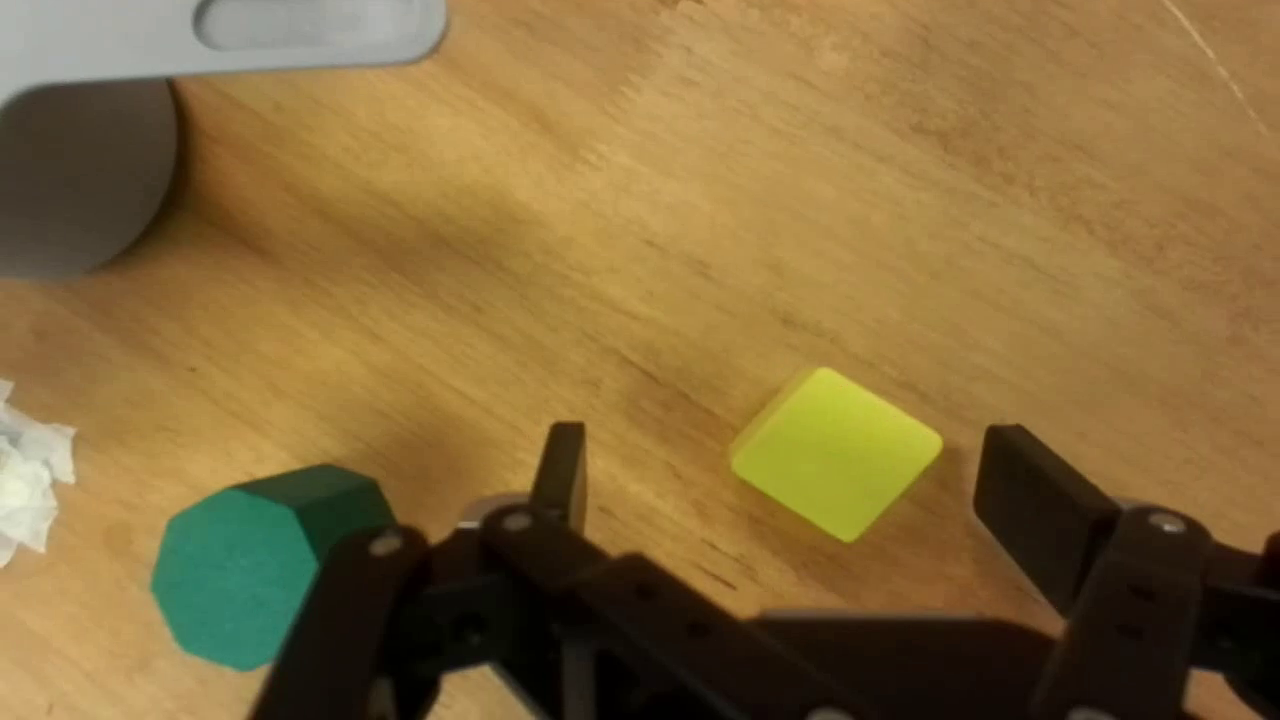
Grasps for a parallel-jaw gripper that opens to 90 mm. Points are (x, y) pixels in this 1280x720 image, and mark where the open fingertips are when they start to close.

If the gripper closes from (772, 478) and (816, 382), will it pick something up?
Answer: No

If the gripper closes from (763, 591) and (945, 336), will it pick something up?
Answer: Yes

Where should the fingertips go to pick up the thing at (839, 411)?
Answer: [[716, 378], [922, 509]]

